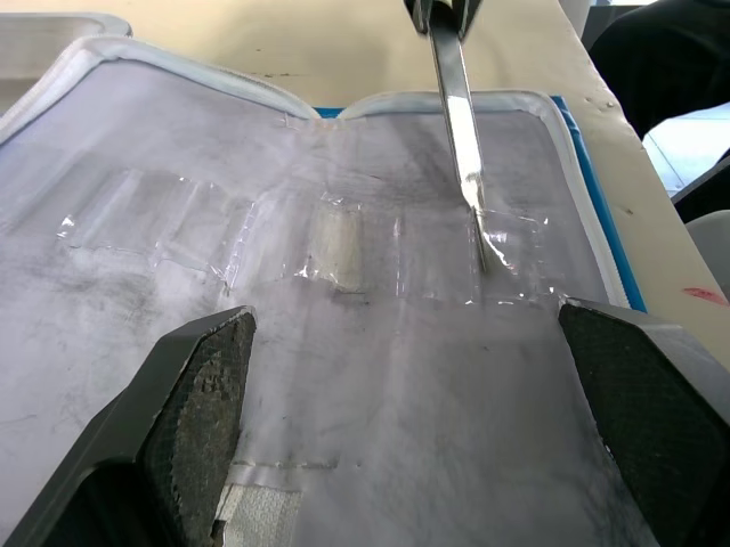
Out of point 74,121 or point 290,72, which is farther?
point 290,72

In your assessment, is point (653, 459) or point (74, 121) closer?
point (653, 459)

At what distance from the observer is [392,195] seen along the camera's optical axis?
4.92 inches

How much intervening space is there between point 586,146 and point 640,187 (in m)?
0.03

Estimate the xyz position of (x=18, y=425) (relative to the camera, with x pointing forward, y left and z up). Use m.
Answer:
(0.082, 0.064, -0.029)

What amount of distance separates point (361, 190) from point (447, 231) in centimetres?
2.8

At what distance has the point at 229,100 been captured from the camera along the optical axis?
159 millimetres

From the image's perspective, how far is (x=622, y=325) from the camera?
0.08 meters

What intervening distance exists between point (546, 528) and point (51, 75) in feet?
0.64

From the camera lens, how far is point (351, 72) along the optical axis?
0.652 ft

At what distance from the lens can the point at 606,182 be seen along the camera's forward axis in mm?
135

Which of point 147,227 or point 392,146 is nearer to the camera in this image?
point 147,227

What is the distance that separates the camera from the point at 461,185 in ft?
0.42

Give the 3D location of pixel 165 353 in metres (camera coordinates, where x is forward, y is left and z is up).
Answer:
(0.071, 0.032, -0.013)

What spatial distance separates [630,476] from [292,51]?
21.5cm

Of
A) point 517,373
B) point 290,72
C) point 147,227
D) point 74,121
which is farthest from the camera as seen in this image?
point 290,72

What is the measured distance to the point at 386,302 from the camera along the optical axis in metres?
0.10

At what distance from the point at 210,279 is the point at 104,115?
0.08 metres

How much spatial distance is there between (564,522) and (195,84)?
0.552 feet

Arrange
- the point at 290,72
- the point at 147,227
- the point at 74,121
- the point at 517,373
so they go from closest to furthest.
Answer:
the point at 517,373
the point at 147,227
the point at 74,121
the point at 290,72

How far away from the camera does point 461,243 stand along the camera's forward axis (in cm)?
11.2

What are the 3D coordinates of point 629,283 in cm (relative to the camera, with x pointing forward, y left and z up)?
(10.7, -6.3, -0.3)

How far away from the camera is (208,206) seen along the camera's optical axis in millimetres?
120
